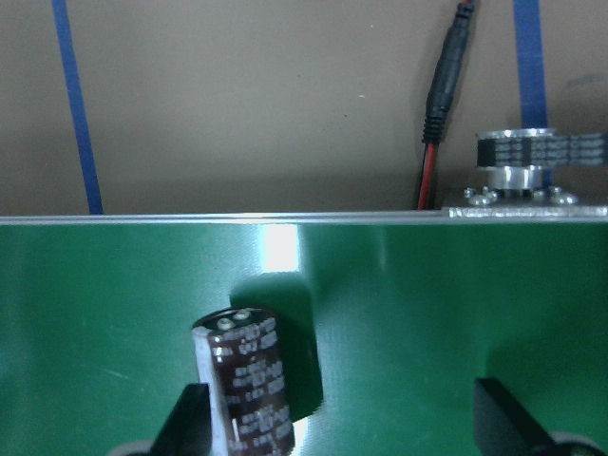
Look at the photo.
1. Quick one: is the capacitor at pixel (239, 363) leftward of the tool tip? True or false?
True
